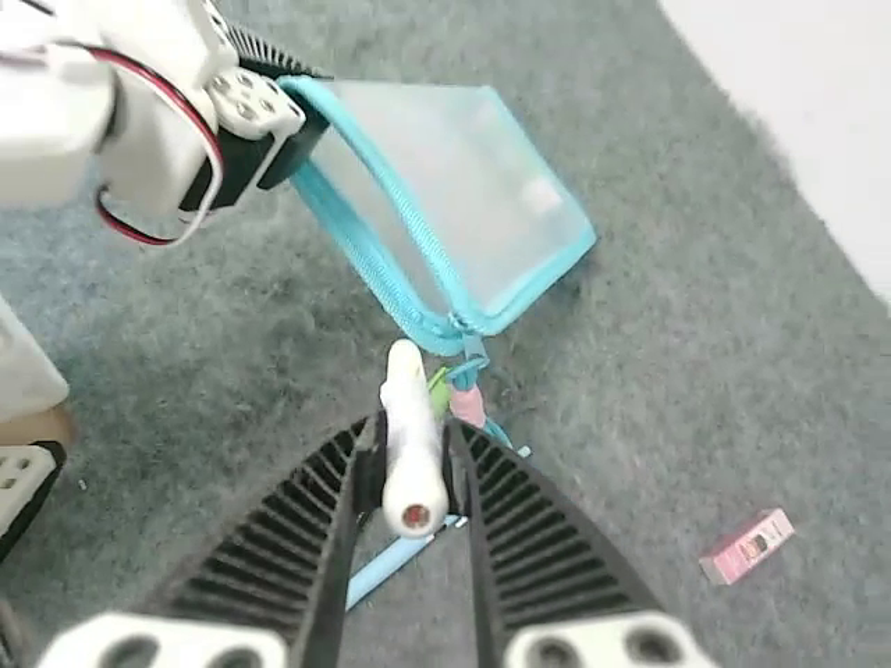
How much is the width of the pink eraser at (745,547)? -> 20 mm
